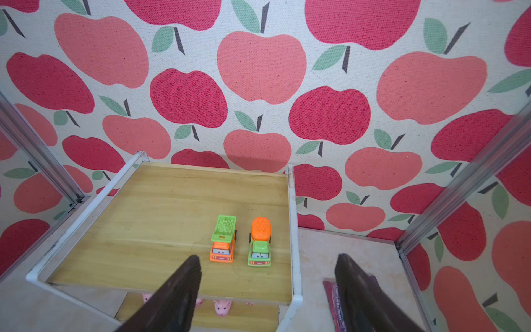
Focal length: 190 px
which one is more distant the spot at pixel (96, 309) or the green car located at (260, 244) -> the spot at pixel (96, 309)
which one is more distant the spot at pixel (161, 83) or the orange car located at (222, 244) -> the spot at pixel (161, 83)
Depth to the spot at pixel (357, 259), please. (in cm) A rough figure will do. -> 59 centimetres
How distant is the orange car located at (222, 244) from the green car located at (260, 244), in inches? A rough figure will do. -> 2 inches
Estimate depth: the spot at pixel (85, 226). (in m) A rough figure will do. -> 0.26 metres
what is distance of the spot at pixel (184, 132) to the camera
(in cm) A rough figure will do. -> 50 centimetres
